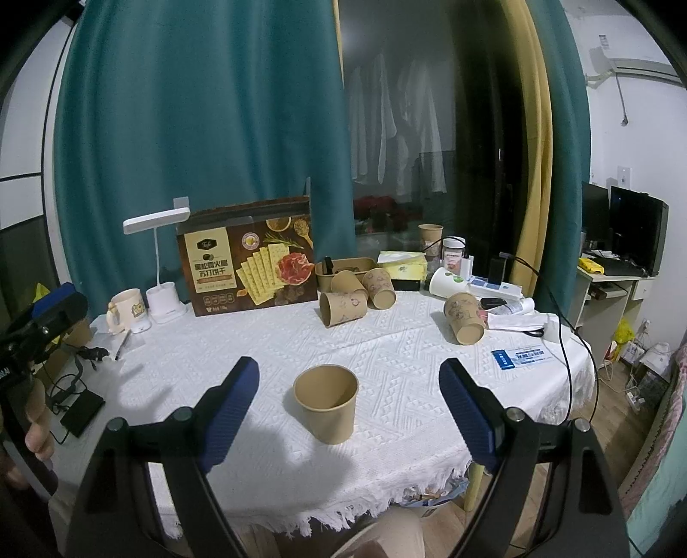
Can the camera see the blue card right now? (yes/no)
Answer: Yes
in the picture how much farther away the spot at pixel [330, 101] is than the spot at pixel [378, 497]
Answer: 29.1 cm
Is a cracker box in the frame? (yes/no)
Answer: Yes
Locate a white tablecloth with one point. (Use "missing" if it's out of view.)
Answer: [266, 344]
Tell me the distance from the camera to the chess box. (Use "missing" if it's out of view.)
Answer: missing
